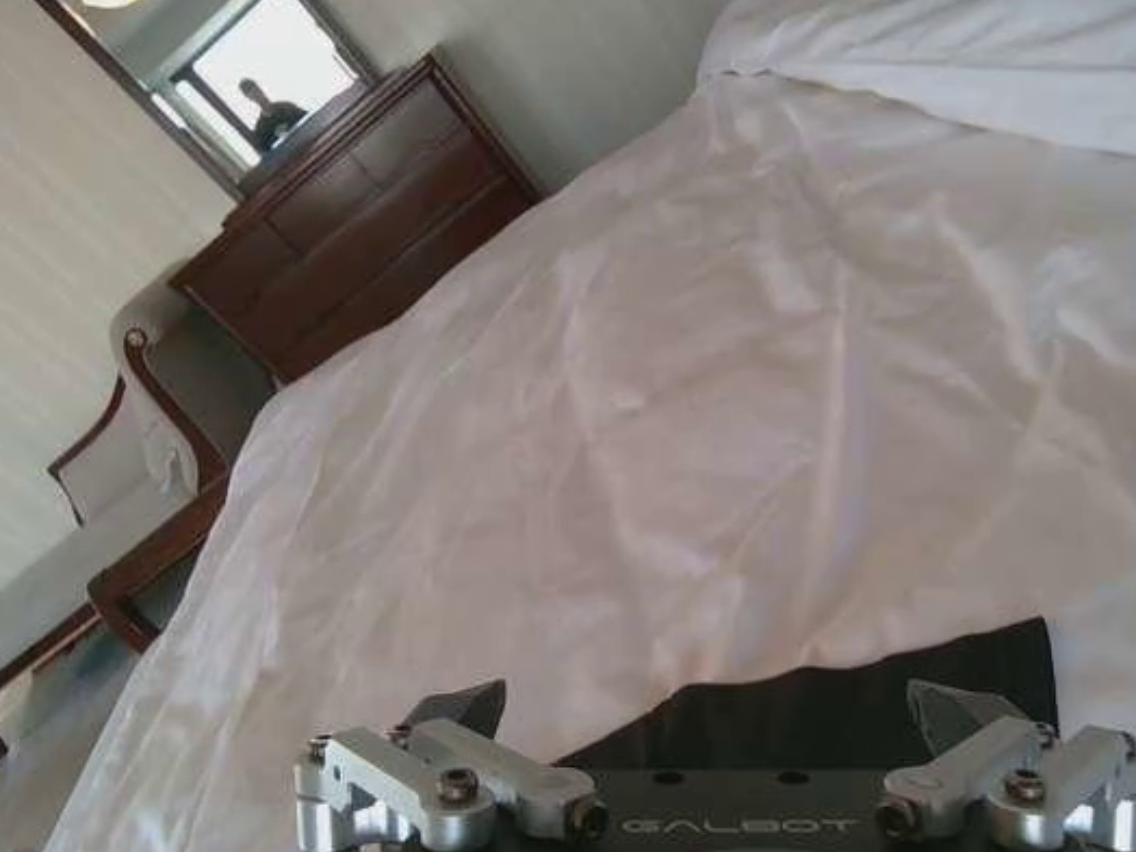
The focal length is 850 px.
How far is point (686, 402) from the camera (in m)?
0.667
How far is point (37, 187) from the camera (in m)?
2.928
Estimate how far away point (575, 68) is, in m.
3.074
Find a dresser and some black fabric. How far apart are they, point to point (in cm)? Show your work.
Dresser: at (406, 183), depth ≈ 274.5 cm
Black fabric: at (811, 718), depth ≈ 38.7 cm
Offset across the image ≈ 145.8 cm
Depth offset = 274.5 − 38.7 = 235.8 cm
Straight-line distance = √(offset across the image² + depth offset²) = √(145.8² + 235.8²) = 277.2 cm
